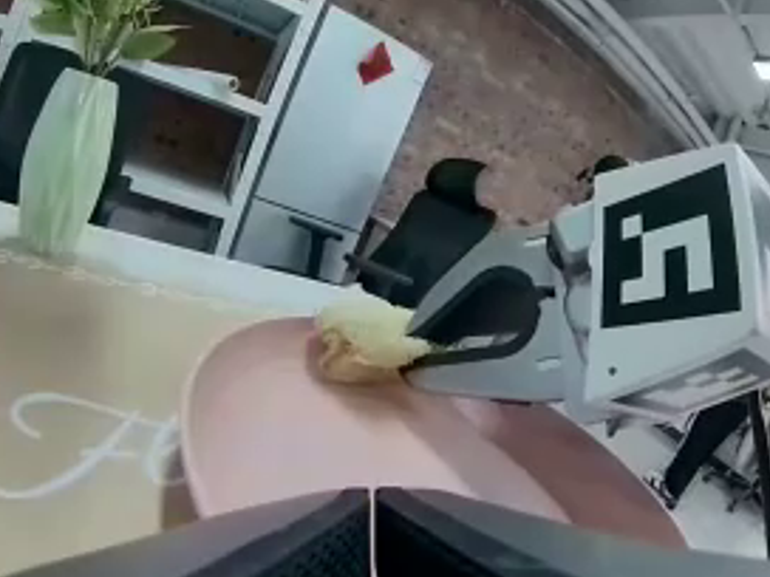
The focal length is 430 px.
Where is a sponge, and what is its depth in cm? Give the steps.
Location: (360, 335)
Opposite edges: (318, 336), (417, 336)
Span in the image = 417 − 318 = 99 px
Physical span ≈ 5.9 cm
Distance from the camera = focal length × physical span ÷ span in the image = 430 × 5.9 ÷ 99 = 25.6 cm
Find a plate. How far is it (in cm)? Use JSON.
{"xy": [281, 425], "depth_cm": 19.4}
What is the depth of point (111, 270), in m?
0.285
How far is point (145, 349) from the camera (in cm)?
21.7
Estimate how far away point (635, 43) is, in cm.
237.7
